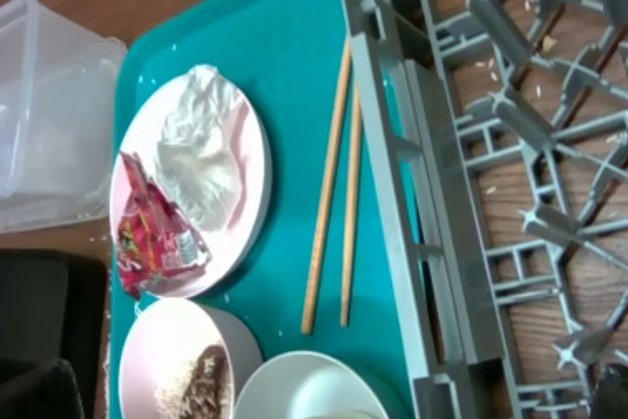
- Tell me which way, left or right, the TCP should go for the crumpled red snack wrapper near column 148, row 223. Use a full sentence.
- To line up with the crumpled red snack wrapper near column 148, row 223, the gripper must shift left.
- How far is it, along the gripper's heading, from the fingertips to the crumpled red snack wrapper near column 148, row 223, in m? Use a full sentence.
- Measured along the approach axis, the fingertips are short of the crumpled red snack wrapper near column 148, row 223 by 0.312 metres.
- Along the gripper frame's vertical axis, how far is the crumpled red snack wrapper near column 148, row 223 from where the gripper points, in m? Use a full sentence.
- The gripper's vertical error to the crumpled red snack wrapper near column 148, row 223, expressed in its own frame, is 0.131 metres down.
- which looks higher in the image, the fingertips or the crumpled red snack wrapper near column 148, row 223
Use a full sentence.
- The crumpled red snack wrapper near column 148, row 223 is higher in the image.
